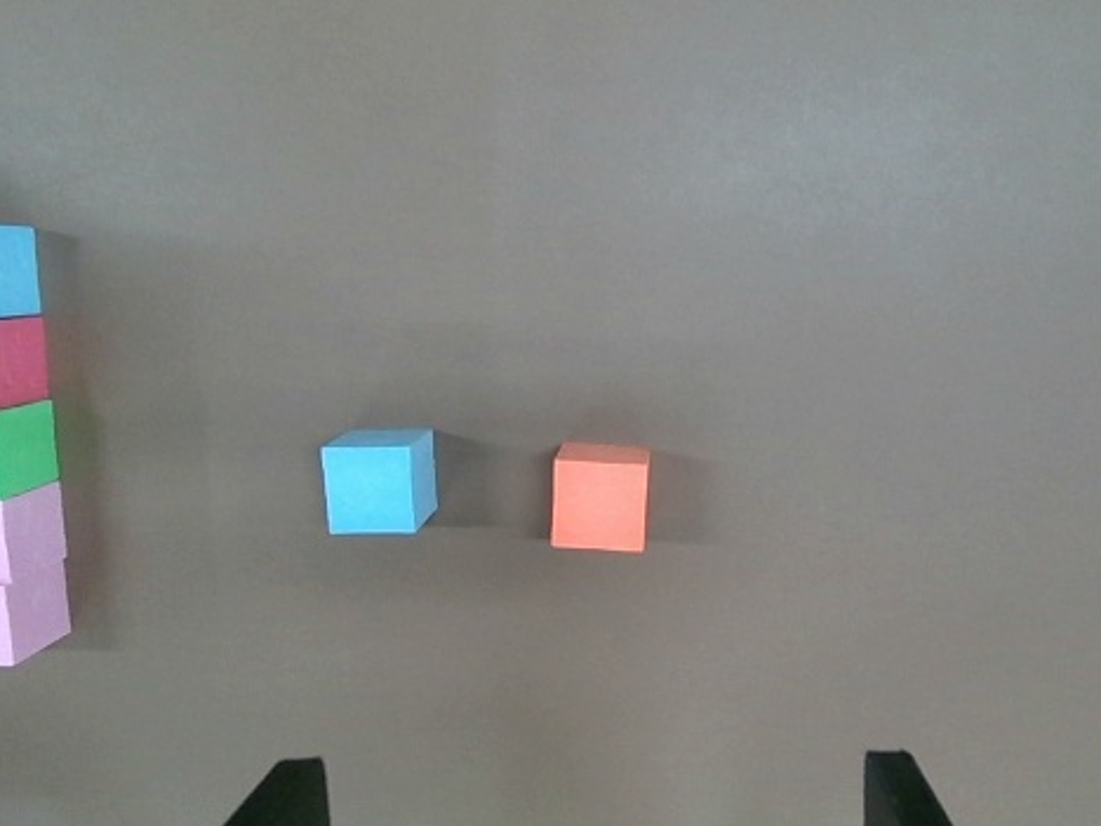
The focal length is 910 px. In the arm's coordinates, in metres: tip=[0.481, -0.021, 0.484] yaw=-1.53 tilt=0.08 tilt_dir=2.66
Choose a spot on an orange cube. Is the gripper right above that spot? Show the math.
Orange cube: at (603, 497)
Where the gripper would land: (661, 397)
Gap right in the image ≈ -0.037 m
Gap up in the image ≈ -0.058 m
Image right, in the arm's axes = (cos(yaw), sin(yaw)) = (cos(-1.53), sin(-1.53)) = (0.041, -0.999)
Image up, in the arm's axes = (-sin(yaw), cos(yaw)) = (0.999, 0.041)
Move = gap right · image right + gap up · image up = -0.037 · (0.041, -0.999) + (-0.058) · (0.999, 0.041) = (-0.059, 0.035) m
Target = tip + move = (0.481, -0.021) + (-0.059, 0.035) = (0.422, 0.014) m
Distance to move = √((-0.059)² + 0.035²) = 0.069 m
Lined up (within 0.02 m)? 0.069 ≥ 0.02, so no
